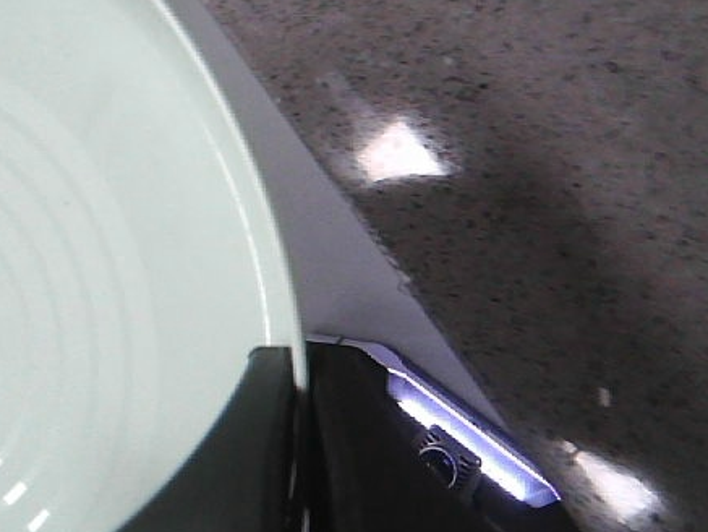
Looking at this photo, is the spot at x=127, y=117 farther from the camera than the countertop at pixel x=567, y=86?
No
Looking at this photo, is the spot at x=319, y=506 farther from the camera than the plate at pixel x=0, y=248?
No
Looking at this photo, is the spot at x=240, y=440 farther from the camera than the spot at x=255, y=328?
No
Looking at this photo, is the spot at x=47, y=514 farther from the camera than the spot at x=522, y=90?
No
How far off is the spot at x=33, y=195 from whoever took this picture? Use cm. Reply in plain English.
Somewhere near 14.1 cm.
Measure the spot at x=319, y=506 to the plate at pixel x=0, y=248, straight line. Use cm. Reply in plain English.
Roughly 8.6 cm.
